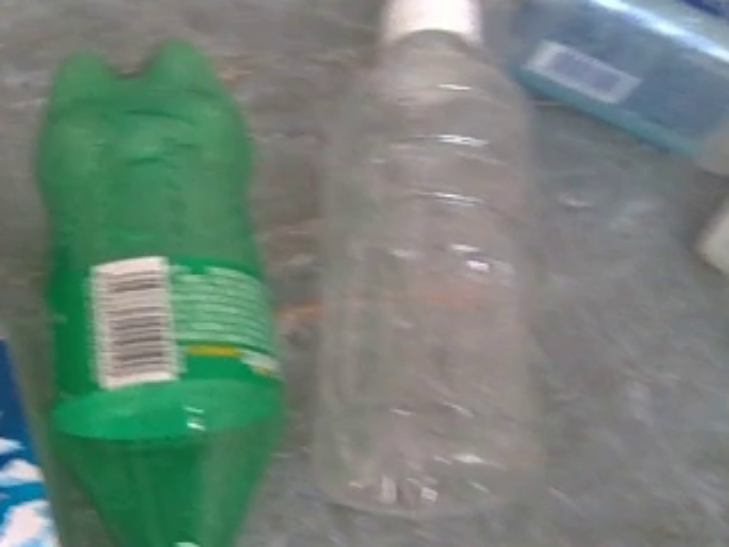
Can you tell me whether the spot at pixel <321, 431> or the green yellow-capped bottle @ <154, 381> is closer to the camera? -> The green yellow-capped bottle @ <154, 381>
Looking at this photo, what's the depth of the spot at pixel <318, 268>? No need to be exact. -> 29 centimetres
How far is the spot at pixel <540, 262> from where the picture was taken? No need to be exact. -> 32 centimetres
